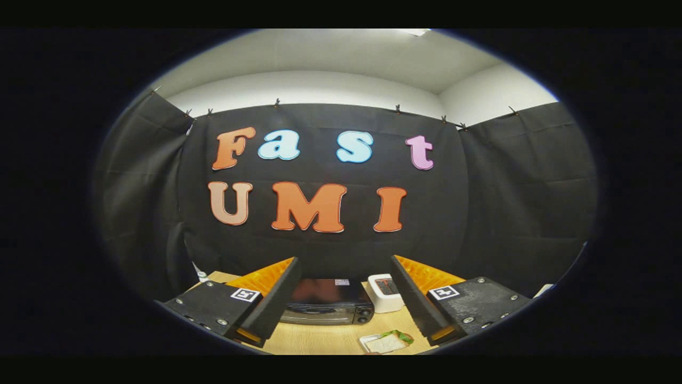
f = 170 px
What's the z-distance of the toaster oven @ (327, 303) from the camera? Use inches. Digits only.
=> 16.9
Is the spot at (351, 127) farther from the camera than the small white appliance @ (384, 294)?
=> Yes
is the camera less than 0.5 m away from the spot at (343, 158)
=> No
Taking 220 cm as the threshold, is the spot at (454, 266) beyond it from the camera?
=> No
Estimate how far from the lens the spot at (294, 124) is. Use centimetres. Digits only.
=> 83.2
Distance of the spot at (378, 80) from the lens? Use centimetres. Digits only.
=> 148.9
